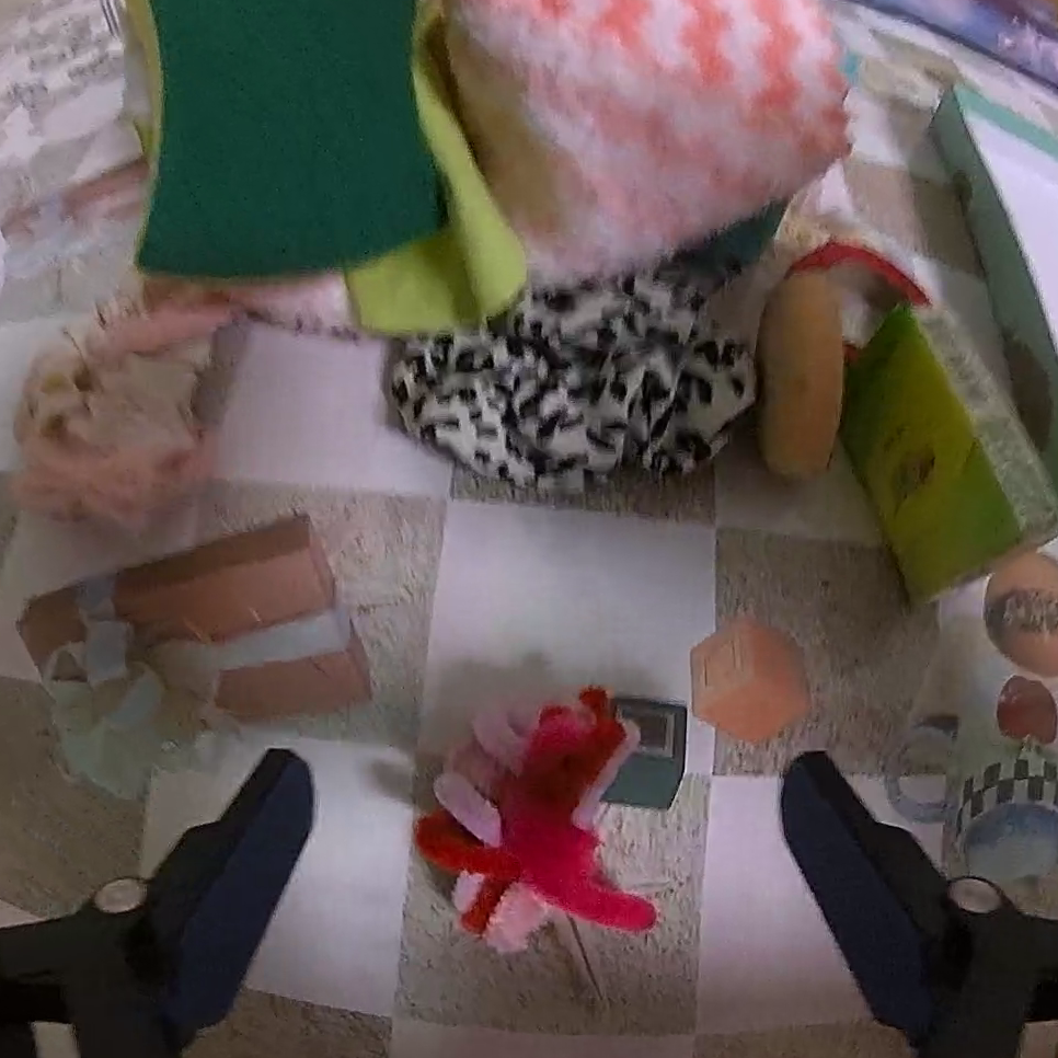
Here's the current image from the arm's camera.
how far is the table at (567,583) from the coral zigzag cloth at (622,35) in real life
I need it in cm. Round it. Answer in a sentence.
The coral zigzag cloth at (622,35) and the table at (567,583) sit about 13 cm from each other.
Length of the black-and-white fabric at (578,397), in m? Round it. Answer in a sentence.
The overall length of the black-and-white fabric at (578,397) works out to 0.09 m.
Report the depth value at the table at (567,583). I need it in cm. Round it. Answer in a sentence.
In camera coordinates, the table at (567,583) has a depth of 15 cm.
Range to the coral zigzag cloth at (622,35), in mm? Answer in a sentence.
The range from the camera to the coral zigzag cloth at (622,35) is 107 mm.
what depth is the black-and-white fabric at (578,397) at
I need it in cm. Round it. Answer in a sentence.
The black-and-white fabric at (578,397) appears at a camera distance of 15 cm.
